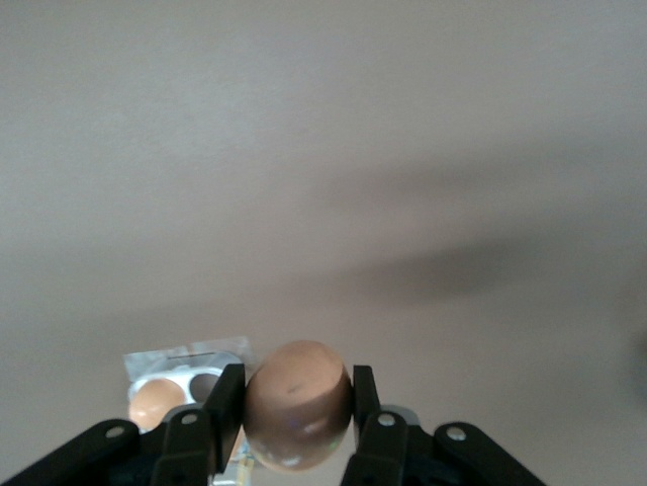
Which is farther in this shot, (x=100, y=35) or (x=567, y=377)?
(x=567, y=377)

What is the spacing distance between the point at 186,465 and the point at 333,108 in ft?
0.91

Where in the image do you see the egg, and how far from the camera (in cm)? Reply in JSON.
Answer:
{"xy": [298, 417], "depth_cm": 13.8}

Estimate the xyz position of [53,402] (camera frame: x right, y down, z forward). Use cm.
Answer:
(-28.9, 16.7, 41.0)

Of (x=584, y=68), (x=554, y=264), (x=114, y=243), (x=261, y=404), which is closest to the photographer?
(x=261, y=404)

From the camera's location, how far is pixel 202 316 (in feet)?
1.22

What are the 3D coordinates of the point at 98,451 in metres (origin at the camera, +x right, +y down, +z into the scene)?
(-0.059, 0.054, 0.101)

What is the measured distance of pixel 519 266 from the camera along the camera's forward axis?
1.108 ft

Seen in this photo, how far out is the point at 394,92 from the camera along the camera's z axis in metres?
0.31

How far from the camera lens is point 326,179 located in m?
0.33

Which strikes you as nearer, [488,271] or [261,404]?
[261,404]

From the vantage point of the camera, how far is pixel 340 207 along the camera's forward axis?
33.5 cm

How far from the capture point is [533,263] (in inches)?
13.24

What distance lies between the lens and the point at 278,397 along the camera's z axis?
0.465 ft

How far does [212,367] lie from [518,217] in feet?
0.98

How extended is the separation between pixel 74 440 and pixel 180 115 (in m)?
0.28

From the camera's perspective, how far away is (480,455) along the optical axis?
9.9 cm

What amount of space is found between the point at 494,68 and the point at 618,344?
0.880ft
